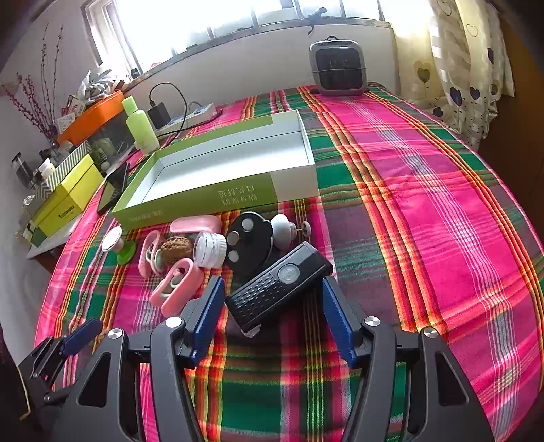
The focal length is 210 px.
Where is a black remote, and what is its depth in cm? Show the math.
Pixel: (252, 304)
Edge pixels: (234, 319), (320, 253)
Size in pixels = √((320 − 234)² + (319 − 253)²) = 108 px
Actual size ≈ 6.4 cm
Depth = focal length × actual size / size in pixels = 210 × 6.4 / 108 = 12.4 cm
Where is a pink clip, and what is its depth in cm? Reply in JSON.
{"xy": [178, 287], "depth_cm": 13.7}
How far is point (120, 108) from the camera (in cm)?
47.4
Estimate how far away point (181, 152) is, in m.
0.300
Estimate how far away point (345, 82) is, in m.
0.344
